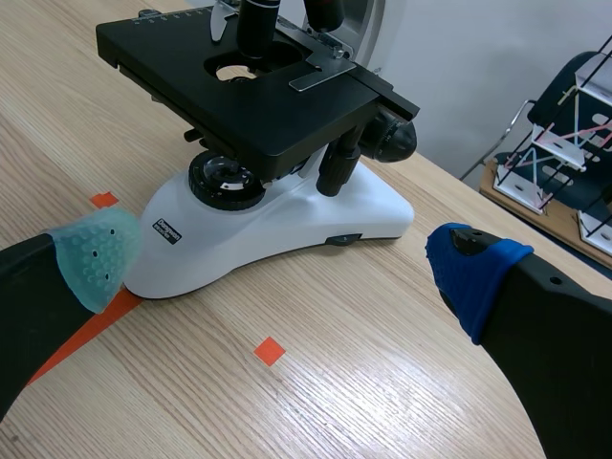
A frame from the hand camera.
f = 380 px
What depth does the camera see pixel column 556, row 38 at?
1.082m

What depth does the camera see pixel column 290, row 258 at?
0.375m

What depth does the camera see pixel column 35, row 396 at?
0.243m

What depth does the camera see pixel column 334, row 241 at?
0.381m

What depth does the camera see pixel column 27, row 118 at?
0.392m

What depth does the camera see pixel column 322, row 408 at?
0.291m

